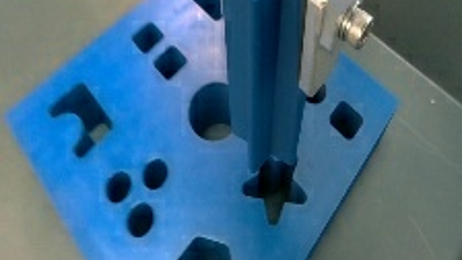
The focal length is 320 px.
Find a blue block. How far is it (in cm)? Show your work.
Location: (124, 145)
Opposite edges: (60, 69), (306, 256)
Apparent size = sqrt((306 - 60)^2 + (256 - 69)^2) = 309 px
True size ≈ 23.3 cm
Distance from the camera = focal length * true size / apparent size = 320 * 23.3 / 309 = 24.1 cm
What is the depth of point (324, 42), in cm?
11.1
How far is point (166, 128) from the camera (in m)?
0.25
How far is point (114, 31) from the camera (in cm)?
29.6
